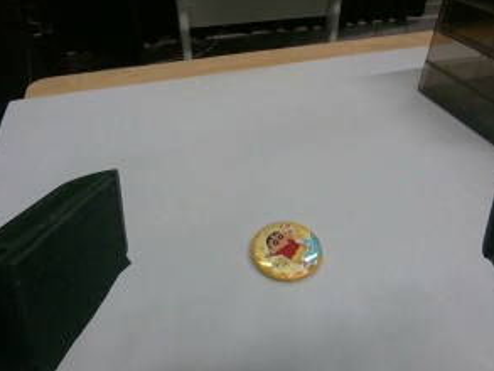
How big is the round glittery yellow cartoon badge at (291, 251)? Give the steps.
Actual span: about 4.3 cm
Edges: (252, 251), (321, 251)
Span in pixels = 321 - 252 = 69 px
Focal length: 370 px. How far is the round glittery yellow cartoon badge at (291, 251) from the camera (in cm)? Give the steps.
Depth = focal length * actual span / span in pixels = 370 * 4.3 / 69 = 23.1 cm
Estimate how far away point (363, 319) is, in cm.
19.8
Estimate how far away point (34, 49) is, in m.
1.326
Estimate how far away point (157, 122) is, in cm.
35.2
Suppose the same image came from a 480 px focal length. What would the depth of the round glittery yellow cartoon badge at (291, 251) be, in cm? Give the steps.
Depth = focal length * actual span / span in pixels = 480 * 4.3 / 69 = 29.9 cm
